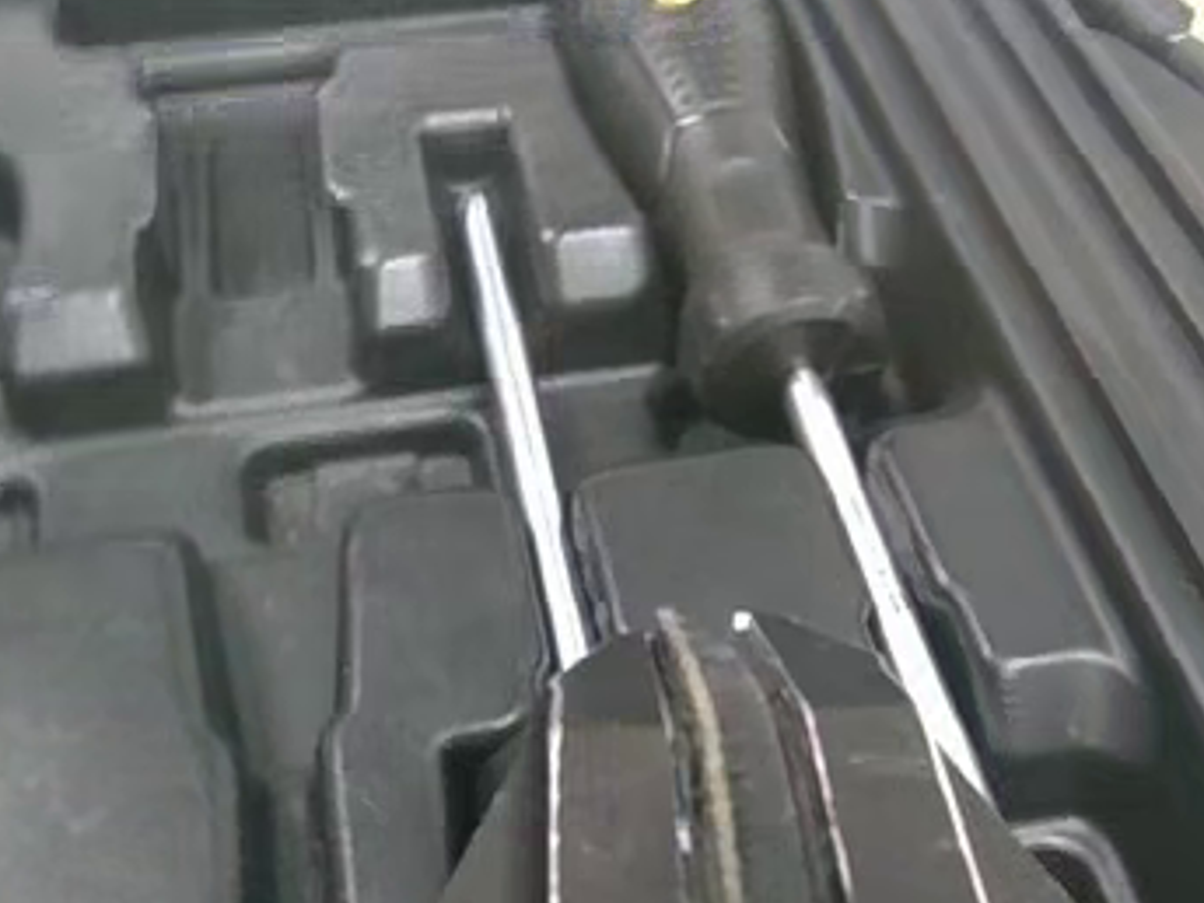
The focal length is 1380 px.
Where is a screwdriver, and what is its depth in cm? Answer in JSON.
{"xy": [670, 40], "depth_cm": 15.3}
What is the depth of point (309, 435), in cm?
14.1
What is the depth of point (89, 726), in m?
0.11
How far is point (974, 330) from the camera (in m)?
0.13
